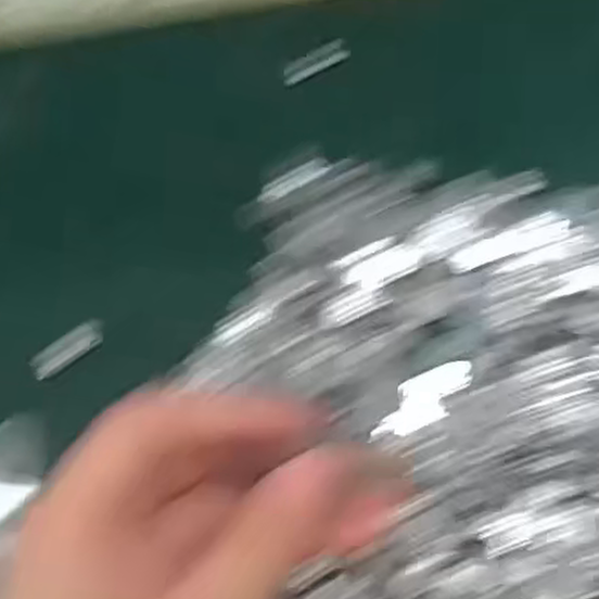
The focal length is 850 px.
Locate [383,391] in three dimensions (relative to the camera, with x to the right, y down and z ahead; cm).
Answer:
(3.0, 3.3, 30.6)

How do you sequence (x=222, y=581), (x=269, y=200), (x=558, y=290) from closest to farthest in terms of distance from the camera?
(x=222, y=581)
(x=558, y=290)
(x=269, y=200)

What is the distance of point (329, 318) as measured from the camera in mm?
316

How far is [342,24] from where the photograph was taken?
0.37 meters

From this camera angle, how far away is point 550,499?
28.2cm

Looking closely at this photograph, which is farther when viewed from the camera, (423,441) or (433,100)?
(433,100)

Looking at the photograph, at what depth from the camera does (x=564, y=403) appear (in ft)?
0.96

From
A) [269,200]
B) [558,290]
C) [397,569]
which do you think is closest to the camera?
[397,569]

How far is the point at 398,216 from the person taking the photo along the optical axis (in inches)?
12.84

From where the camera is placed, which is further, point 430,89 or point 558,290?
point 430,89

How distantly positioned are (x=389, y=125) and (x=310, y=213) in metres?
0.06

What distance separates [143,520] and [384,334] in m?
0.12

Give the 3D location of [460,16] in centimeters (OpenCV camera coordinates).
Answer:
(7.0, -12.3, 36.8)

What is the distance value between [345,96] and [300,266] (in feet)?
0.29

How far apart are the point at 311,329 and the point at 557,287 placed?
0.303 ft

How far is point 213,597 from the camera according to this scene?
0.659ft

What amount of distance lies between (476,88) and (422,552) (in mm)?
200

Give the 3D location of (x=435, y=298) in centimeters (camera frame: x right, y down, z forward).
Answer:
(5.1, 0.0, 31.4)

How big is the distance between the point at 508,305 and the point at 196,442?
0.446ft

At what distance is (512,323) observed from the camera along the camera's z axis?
30.7 centimetres

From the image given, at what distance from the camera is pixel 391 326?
312 mm

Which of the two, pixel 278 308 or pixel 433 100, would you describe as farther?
pixel 433 100

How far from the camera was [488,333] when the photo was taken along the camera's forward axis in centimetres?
30.6
